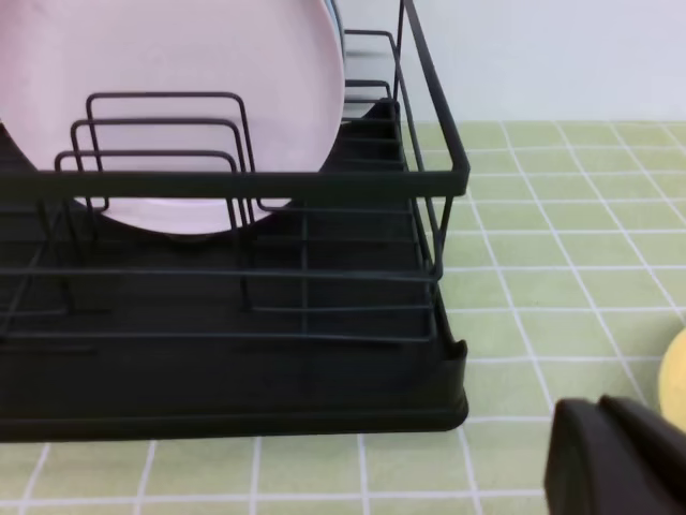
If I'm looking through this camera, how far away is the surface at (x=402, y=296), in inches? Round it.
15 in
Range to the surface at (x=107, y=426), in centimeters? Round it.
30 cm
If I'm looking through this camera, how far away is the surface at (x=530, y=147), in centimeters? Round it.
54 cm
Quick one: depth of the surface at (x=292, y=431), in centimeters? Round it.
31 cm
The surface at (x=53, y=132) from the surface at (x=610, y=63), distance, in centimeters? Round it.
44 cm
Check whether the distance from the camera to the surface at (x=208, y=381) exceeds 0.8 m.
No
